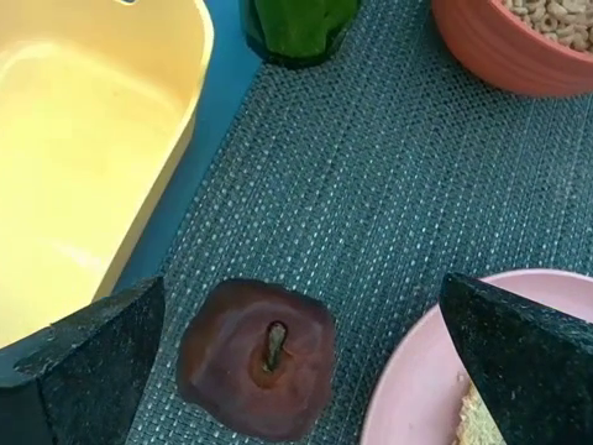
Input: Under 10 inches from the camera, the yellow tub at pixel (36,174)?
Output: Yes
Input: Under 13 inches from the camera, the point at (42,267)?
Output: Yes
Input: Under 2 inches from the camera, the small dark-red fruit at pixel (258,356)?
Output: No
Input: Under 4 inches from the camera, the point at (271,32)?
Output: No
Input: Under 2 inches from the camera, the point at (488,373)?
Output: No
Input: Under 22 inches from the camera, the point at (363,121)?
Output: Yes
